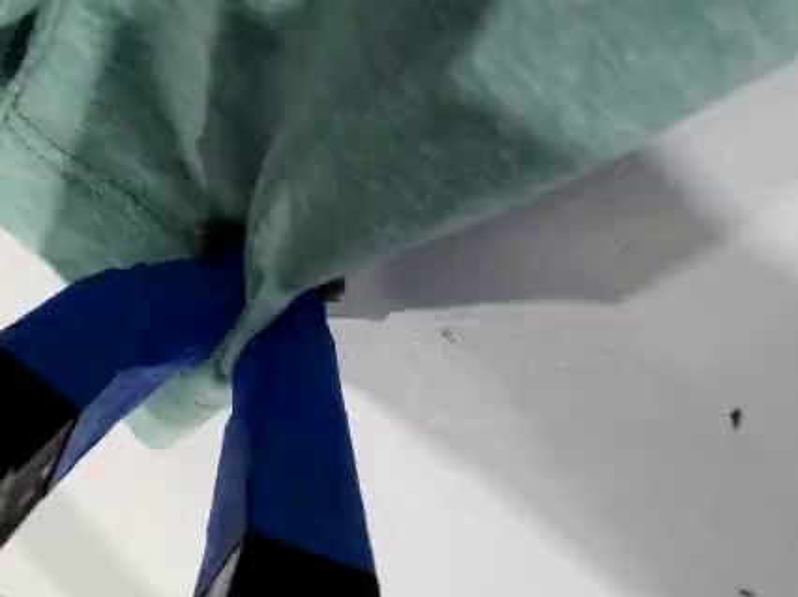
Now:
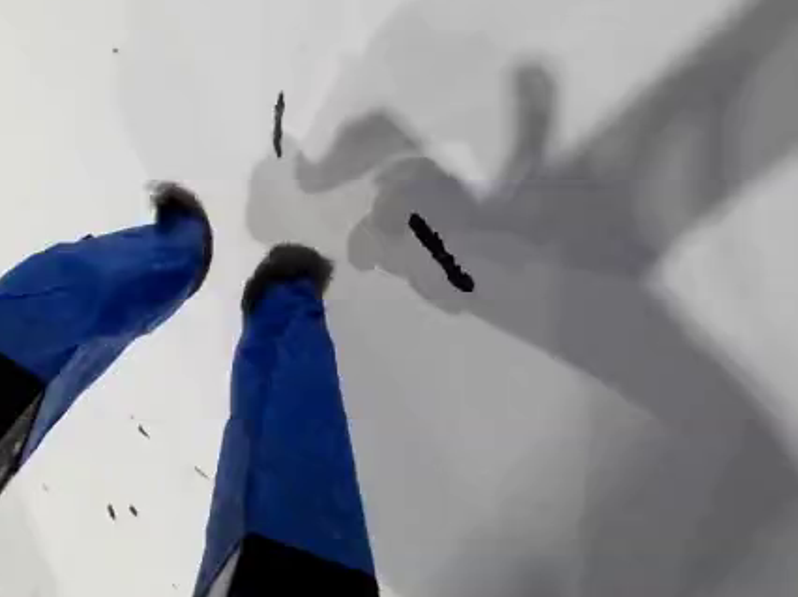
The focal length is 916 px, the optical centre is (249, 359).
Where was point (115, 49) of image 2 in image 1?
[741, 586]
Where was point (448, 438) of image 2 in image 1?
out of view
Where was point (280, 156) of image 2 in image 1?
out of view
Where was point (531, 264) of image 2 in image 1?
out of view
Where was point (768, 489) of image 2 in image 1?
out of view
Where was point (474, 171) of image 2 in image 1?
out of view
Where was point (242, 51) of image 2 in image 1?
out of view
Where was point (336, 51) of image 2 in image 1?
out of view
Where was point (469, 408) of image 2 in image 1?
out of view
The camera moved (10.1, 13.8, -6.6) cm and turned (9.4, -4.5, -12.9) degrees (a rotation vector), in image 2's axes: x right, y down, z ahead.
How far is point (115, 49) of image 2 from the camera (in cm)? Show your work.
In image 1: (741, 586)
Lens distortion: small
Corrected for the turn = (741, 586) rotated by (-9.4, 4.5, 12.9) degrees = (786, 896)
Disparity in y = 896 - 49 = 847 px
Pixels from centre = 896 - 359 = 537 px
Depth = (focal length * move down - pixels from centre * move ahead) / disparity = (916 * 13.8 - 537 * (-6.6)) / 847 = (12640.8 - (-3544.2)) / 847 = 16185 / 847 = 19.1 cm
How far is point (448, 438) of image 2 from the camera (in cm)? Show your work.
In image 1: out of view, so can't triangulate
Estimated depth ≈ 16.9 cm
